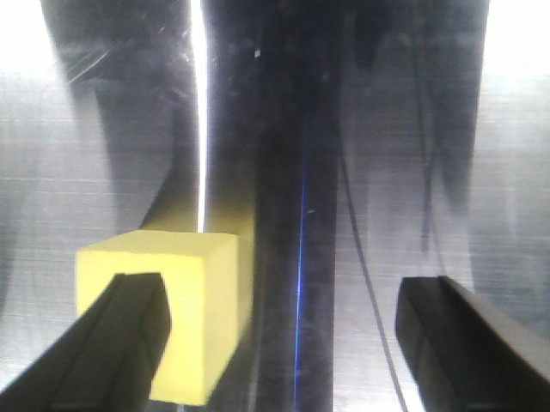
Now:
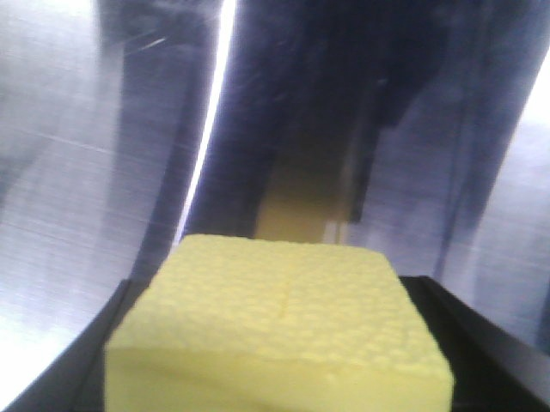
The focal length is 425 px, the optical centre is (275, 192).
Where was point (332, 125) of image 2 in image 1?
[229, 105]
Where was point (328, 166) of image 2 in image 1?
[234, 140]
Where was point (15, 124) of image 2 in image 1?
out of view
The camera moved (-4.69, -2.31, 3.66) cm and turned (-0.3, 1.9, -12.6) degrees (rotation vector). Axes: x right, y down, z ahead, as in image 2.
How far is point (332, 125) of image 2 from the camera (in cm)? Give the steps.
Same point in image 1: (229, 105)
Lens distortion: small
With the camera's turn undone = (229, 105) rotated by (0.3, -1.9, 12.6) degrees = (235, 93)
Disparity in x = 235 - 332 = -97 px
Pixels from centre = 235 - 275 = -40 px
Depth = (focal length * move right - pixels from centre * move ahead) / disparity = (425 * (-4.69) - (-40) * 3.66) / (-97) = (-1993.25 - (-146.4)) / (-97) = -1846.85 / (-97) = 19.0 cm
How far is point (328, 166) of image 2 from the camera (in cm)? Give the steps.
Same point in image 1: (234, 140)
Lens distortion: small
With the camera's turn undone = (234, 140) rotated by (0.3, -1.9, 12.6) degrees = (232, 128)
Disparity in x = 232 - 328 = -96 px
Pixels from centre = 232 - 275 = -43 px
Depth = (focal length * move right - pixels from centre * move ahead) / disparity = (425 * (-4.69) - (-43) * 3.66) / (-96) = (-1993.25 - (-157.38)) / (-96) = -1835.87 / (-96) = 19.1 cm
